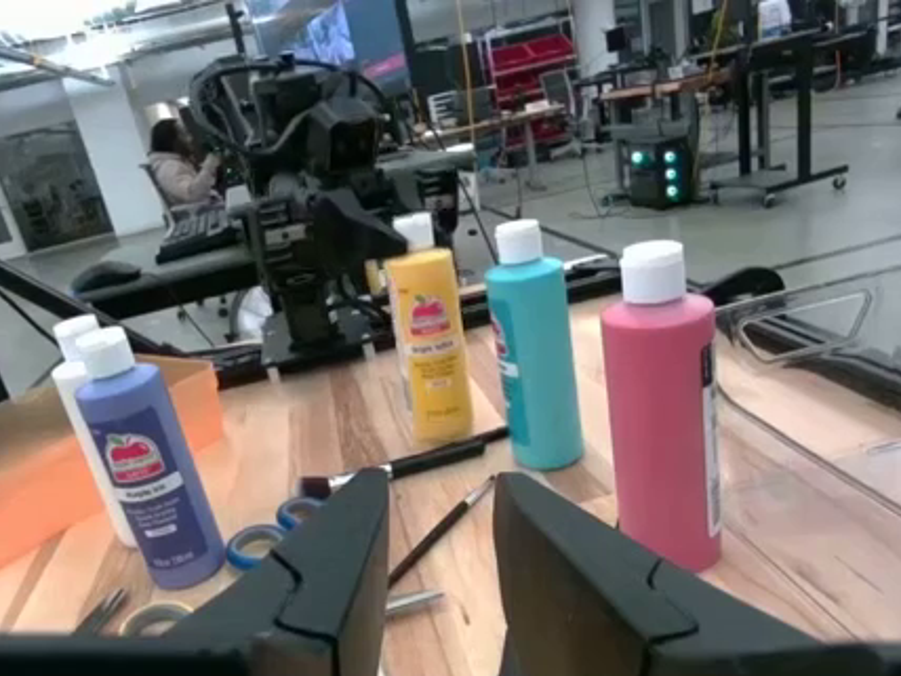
### If the camera swivels sideways, in which direction, right or left, is the pink bottle at pixel (662, 319) lost before it is ever centred?
left

### To drop the pink bottle at pixel (662, 319) out of the shot soonest, which way should the camera pan, left or right?
left

